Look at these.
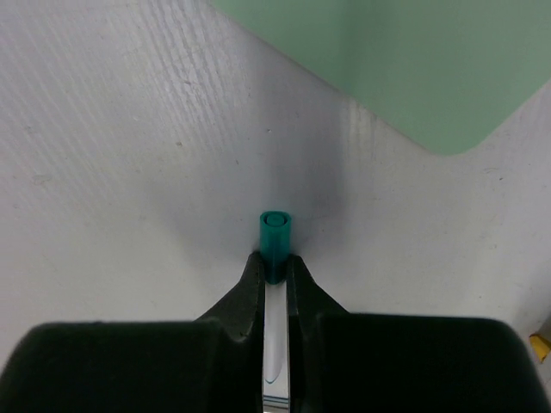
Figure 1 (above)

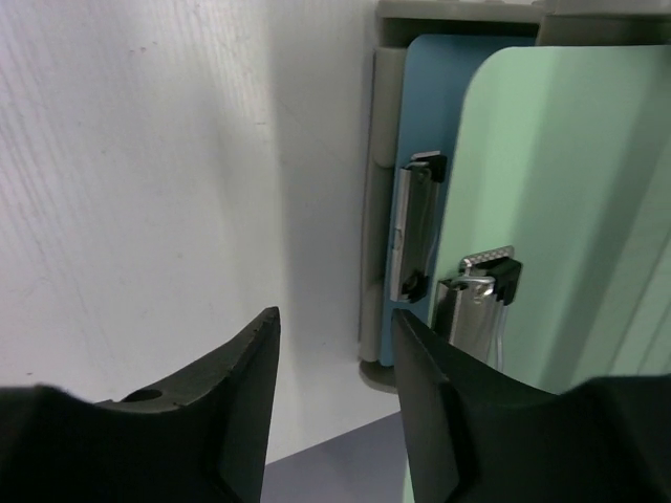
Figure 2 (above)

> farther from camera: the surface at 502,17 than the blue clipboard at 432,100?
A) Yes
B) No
B
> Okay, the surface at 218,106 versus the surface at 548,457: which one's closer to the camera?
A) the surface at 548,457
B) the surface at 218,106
A
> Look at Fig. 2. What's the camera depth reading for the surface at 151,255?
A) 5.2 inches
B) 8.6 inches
B
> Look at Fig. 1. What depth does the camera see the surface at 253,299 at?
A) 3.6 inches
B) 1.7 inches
A
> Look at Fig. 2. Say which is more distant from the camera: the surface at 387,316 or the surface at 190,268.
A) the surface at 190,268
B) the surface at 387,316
B
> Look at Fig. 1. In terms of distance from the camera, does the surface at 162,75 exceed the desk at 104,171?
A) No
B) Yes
A
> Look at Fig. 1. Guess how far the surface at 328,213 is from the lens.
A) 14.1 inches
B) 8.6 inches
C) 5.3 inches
C
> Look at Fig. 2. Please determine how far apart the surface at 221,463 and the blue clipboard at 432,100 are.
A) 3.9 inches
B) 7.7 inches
B
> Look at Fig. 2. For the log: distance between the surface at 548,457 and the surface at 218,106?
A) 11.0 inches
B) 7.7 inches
B
